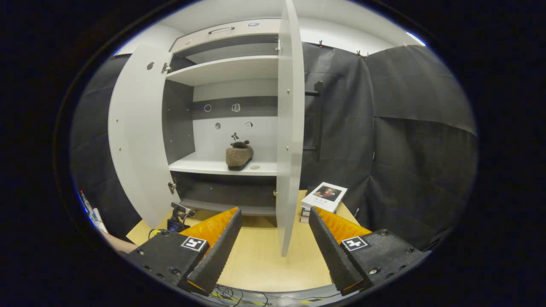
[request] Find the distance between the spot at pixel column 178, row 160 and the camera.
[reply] around 53.9cm
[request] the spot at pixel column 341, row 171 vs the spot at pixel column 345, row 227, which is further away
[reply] the spot at pixel column 341, row 171
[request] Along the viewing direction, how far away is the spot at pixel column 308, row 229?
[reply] around 52.3cm
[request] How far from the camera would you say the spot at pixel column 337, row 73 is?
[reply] around 80.7cm
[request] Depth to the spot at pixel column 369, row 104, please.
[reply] around 83.6cm
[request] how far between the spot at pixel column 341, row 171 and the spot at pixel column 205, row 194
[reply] around 100.1cm
